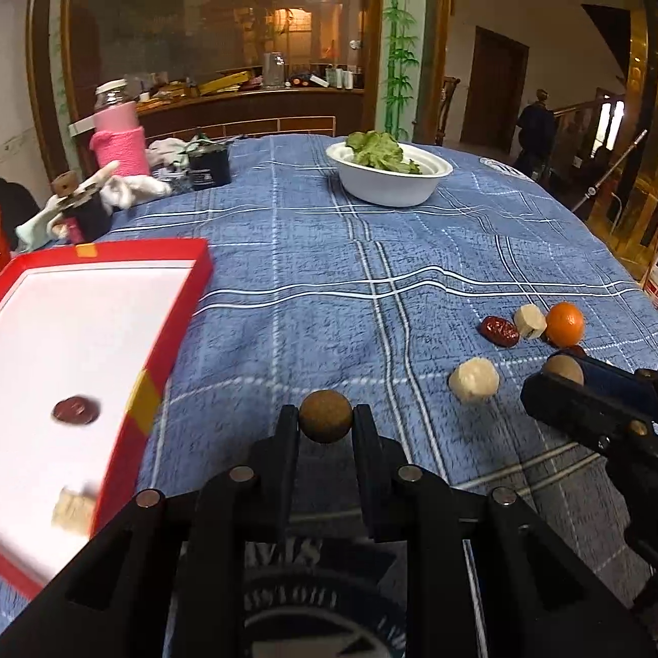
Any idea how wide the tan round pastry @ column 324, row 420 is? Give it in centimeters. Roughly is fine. 2 cm.
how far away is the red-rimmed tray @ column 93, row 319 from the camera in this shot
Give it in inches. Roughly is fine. 8 in.
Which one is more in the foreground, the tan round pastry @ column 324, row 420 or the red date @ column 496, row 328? The tan round pastry.
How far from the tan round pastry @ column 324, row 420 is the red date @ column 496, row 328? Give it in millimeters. 149 mm.
